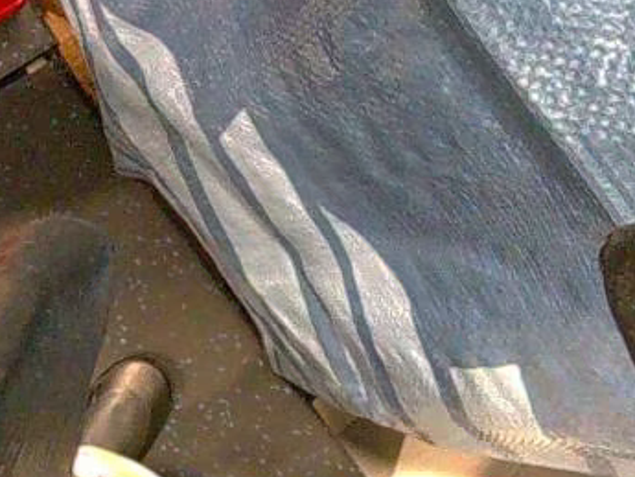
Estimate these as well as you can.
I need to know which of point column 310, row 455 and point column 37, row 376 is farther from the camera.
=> point column 310, row 455
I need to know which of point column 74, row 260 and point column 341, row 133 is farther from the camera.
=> point column 341, row 133
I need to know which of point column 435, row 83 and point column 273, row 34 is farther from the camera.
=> point column 273, row 34
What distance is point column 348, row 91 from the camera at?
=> 21.5cm
